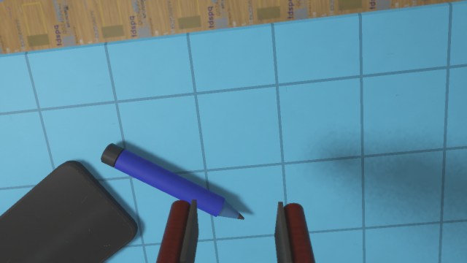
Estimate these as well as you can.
Operator: The phone: lateral and vertical shift needed to align the TCP? A rough figure will do.
Robot: 0.13 meters left; 0.07 meters down
Operator: Would the gripper have to move left or right to meet the marker?
Robot: left
Operator: Report the horizontal and vertical correction that brings the gripper in line with the point at <10, 254>. A rough figure will do.
Robot: 0.17 meters left; 0.10 meters down
Operator: The point at <201, 227>: offset from the fingertips, in the hand frame? A rough figure will do.
Robot: 0.03 meters left; 0.08 meters down; 0.06 meters forward
Operator: Approach-axis distance from fingertips to the marker, please. A rough figure will do.
Robot: 0.06 meters
